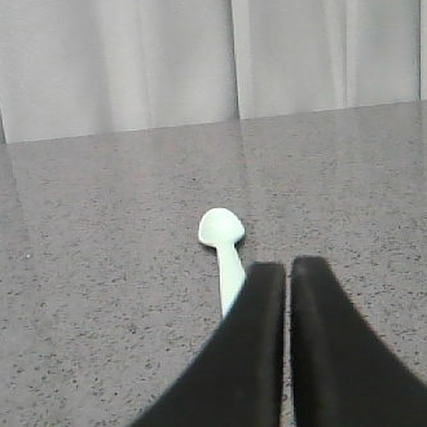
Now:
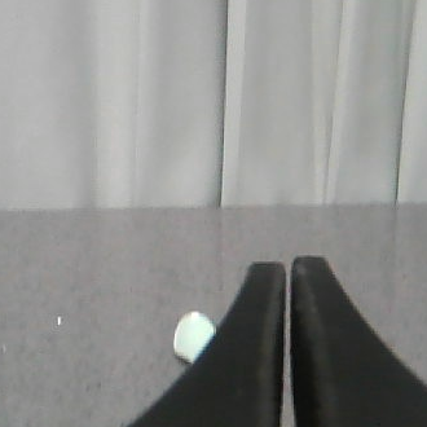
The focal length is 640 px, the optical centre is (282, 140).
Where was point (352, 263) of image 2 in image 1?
[378, 154]
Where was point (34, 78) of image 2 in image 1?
[33, 2]
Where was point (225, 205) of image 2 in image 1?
[244, 117]
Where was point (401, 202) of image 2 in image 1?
[425, 99]
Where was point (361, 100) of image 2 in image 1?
out of view
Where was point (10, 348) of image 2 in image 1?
[34, 255]
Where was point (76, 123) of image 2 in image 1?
[83, 46]
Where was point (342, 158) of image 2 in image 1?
[360, 58]
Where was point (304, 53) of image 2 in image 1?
out of view
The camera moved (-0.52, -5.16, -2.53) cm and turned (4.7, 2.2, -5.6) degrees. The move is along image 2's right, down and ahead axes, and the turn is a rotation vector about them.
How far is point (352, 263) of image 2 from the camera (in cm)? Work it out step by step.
Match in image 1: (378, 154)
Lens distortion: small
Corrected for the turn = (378, 154) rotated by (-4.7, -2.2, 5.6) degrees = (349, 215)
Parallax in y = 215 - 263 = -48 px
Pixels from centre = 215 - 140 = 75 px
Depth = (focal length × move down - pixels from centre × move ahead) / parallax = (640 × (-5.16) - 75 × (-2.53)) / (-48) = (-3302.4 - (-189.75)) / (-48) = -3112.65 / (-48) = 64.8 cm
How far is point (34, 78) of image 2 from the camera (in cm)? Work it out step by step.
Match in image 1: (33, 2)
Lens distortion: small
Corrected for the turn = (33, 2) rotated by (-4.7, -2.2, 5.6) degrees = (21, 30)
Parallax in y = 30 - 78 = -48 px
Pixels from centre = 30 - 140 = -110 px
Depth = (focal length × move down - pixels from centre × move ahead) / parallax = (640 × (-5.16) - (-110) × (-2.53)) / (-48) = (-3302.4 - 278.3) / (-48) = -3580.7 / (-48) = 74.6 cm
